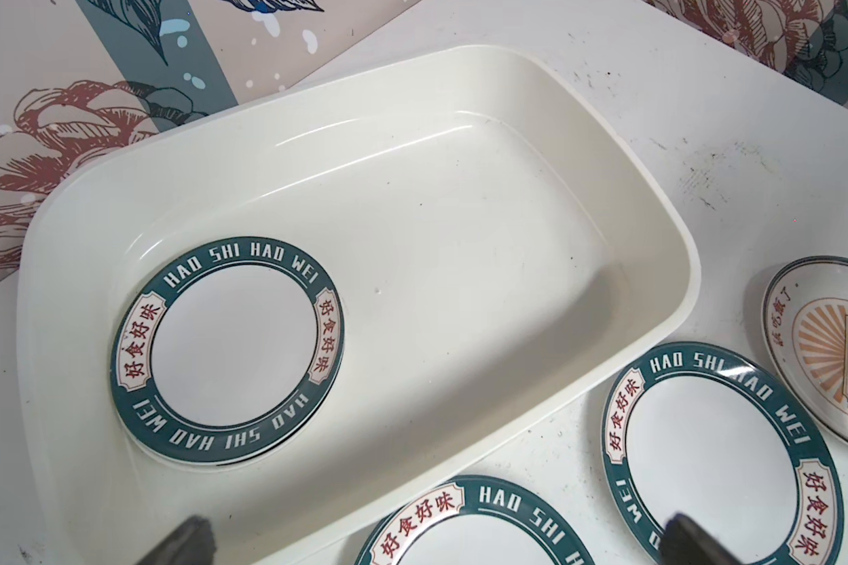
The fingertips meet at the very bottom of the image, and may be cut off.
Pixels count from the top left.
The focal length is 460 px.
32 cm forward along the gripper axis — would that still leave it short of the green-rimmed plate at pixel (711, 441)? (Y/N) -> N
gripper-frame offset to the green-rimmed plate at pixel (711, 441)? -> 22.8 cm to the right, 19.2 cm down and 21.1 cm forward
